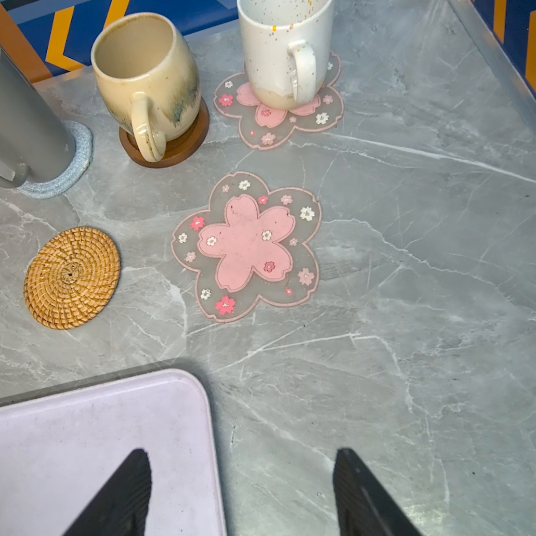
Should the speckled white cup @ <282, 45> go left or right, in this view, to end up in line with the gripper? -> left
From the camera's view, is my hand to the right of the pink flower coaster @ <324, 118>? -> no
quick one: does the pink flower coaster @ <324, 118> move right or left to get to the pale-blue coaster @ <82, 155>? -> left
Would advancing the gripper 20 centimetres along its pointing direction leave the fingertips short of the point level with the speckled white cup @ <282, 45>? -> yes
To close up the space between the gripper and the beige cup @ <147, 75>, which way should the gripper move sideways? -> left
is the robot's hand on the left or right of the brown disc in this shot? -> right
